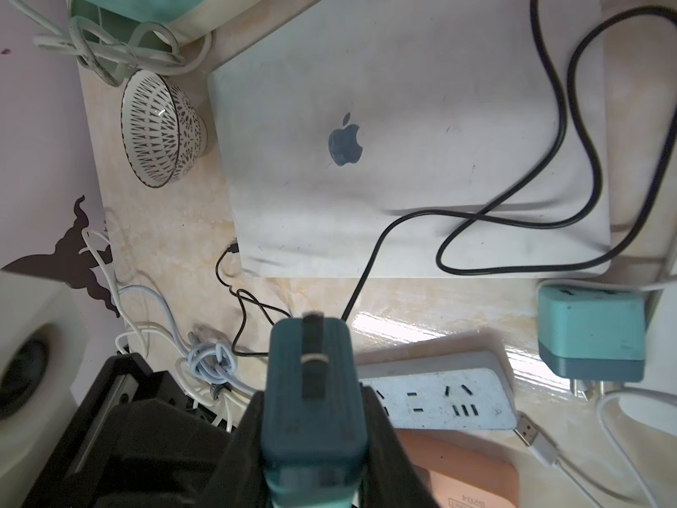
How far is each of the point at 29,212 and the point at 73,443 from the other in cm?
57.2

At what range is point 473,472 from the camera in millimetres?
237

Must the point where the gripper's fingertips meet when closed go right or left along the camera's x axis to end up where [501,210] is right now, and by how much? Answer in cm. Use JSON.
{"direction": "right", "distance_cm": 11.4}

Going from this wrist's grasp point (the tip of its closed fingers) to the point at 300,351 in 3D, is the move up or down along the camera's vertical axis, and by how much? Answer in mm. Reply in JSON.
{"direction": "up", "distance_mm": 21}

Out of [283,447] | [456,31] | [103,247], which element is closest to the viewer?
[283,447]

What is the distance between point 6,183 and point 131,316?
289mm

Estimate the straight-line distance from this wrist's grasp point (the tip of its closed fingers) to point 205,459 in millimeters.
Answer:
44

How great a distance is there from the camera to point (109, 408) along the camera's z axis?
112 millimetres

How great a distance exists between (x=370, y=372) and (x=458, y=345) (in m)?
0.079

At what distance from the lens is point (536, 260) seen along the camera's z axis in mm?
194

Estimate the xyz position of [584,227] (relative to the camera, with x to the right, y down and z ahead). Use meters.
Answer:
(0.141, -0.014, 0.181)

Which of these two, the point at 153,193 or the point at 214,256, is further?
the point at 153,193

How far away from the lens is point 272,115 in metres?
0.262

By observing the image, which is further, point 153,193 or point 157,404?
point 153,193

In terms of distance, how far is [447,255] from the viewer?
21.7 centimetres

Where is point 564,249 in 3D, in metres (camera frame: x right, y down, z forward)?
(0.135, -0.003, 0.187)

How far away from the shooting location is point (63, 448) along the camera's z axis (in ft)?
0.317

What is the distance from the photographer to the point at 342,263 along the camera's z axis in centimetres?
25.9

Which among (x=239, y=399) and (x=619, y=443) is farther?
(x=239, y=399)

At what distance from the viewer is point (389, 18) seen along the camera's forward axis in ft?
0.658

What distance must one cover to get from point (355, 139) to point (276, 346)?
0.185m

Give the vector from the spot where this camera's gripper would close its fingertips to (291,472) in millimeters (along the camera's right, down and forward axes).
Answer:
(-2, 0, -28)

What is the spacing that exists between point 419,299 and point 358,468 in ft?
0.619

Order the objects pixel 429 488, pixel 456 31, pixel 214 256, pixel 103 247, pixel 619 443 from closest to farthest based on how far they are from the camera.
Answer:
1. pixel 456 31
2. pixel 619 443
3. pixel 429 488
4. pixel 214 256
5. pixel 103 247

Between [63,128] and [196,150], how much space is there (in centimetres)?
41.3

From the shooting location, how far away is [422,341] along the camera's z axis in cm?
25.4

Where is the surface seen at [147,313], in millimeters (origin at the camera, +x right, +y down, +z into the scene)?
(-356, 102, 494)
